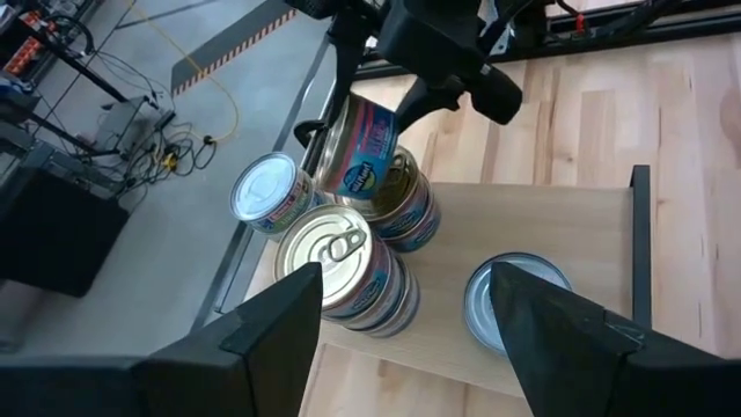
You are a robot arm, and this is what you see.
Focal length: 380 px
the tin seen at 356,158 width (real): 53 millimetres
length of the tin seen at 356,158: 76 millimetres
